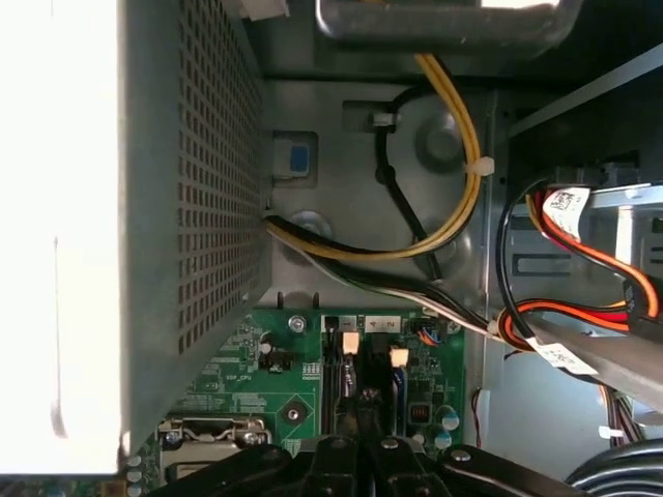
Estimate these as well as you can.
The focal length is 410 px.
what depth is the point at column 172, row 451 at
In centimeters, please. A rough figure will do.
19 cm
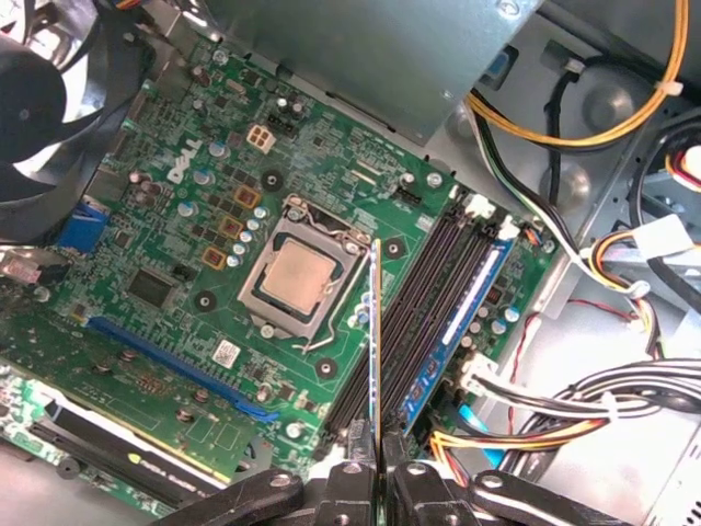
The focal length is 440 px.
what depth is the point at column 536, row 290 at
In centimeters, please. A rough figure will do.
25 cm
